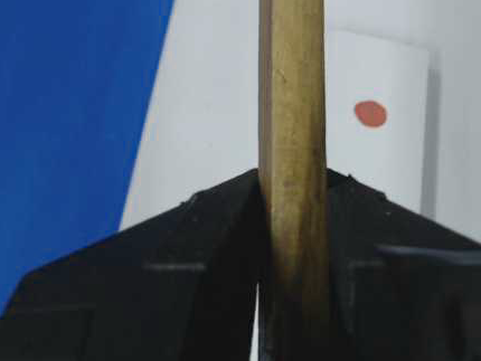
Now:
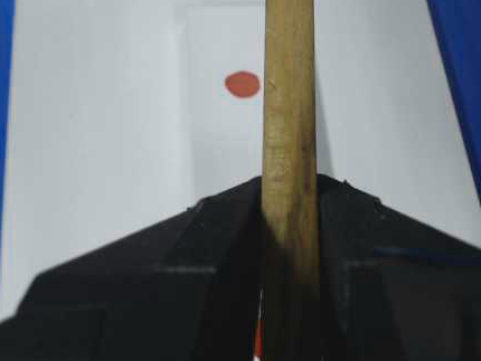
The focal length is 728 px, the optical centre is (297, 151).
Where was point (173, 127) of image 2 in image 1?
hidden
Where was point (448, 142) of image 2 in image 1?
out of view
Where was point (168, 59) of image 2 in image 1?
hidden
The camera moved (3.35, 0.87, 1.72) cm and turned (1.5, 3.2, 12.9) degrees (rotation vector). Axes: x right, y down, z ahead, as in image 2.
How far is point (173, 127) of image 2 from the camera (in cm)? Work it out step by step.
Same point in image 1: hidden, so can't triangulate
Depth by eye ≈ 37.3 cm
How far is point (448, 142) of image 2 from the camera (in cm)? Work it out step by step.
Same point in image 1: out of view, so can't triangulate
Depth by eye ≈ 38.4 cm
